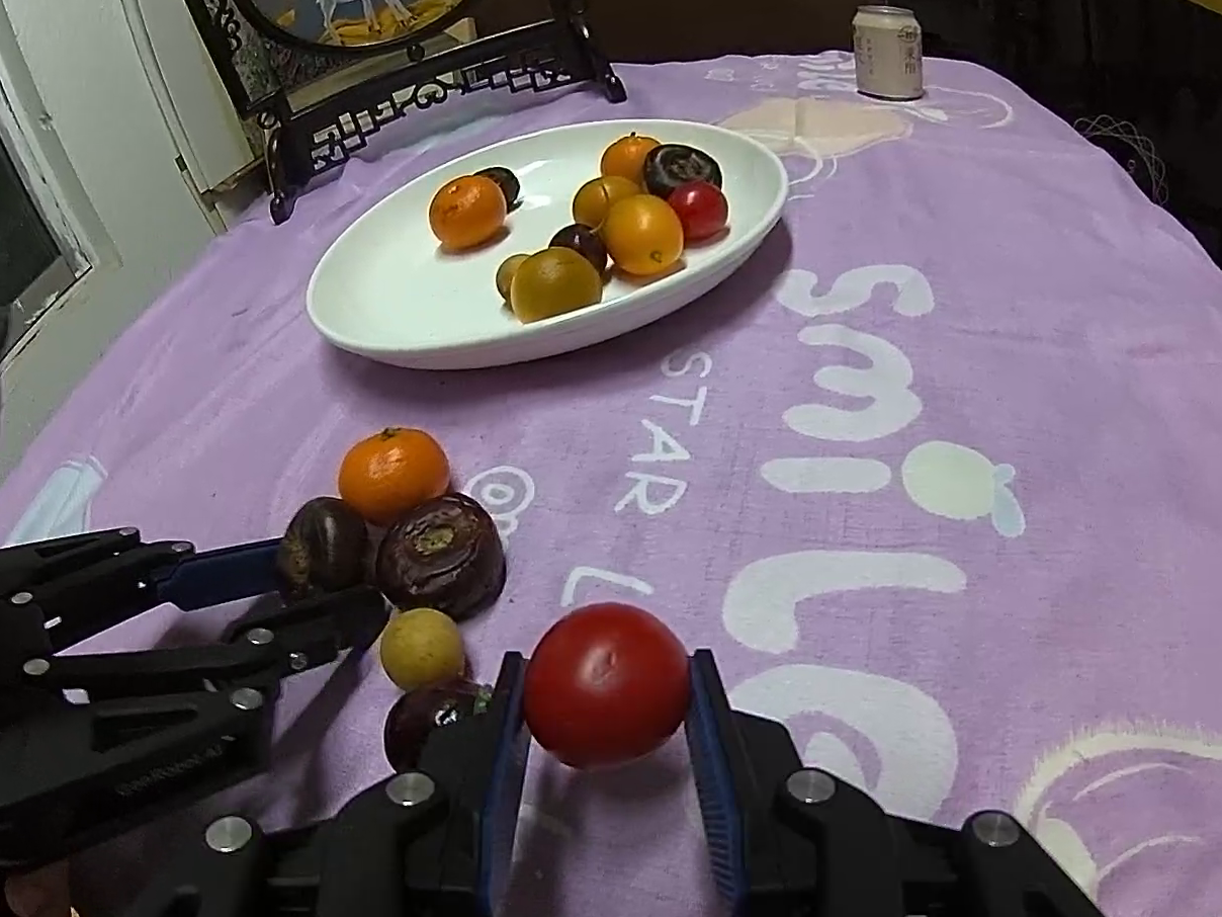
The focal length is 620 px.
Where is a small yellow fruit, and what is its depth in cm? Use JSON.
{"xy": [421, 645], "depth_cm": 15.3}
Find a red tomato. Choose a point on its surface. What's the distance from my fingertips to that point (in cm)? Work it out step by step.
Where the fingertips would meet: pixel (618, 685), depth ≈ 12.9 cm
Red tomato: pixel (607, 676), depth ≈ 10.2 cm
Forward = object depth − fingertip depth = 10.2 − 12.9 = -2.7 cm
Right of the fingertips ≈ -0.2 cm
Down from the fingertips ≈ -0.9 cm
Distance = √(forward² + right² + down²) = √((-2.7)² + (-0.2)² + (-0.9)²) = 2.9 cm
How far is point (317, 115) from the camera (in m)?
0.520
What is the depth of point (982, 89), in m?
0.421
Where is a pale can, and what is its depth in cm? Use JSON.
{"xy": [887, 42], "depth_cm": 38.6}
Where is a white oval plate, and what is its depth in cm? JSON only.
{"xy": [387, 298], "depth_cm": 31.1}
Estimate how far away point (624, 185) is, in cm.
27.4
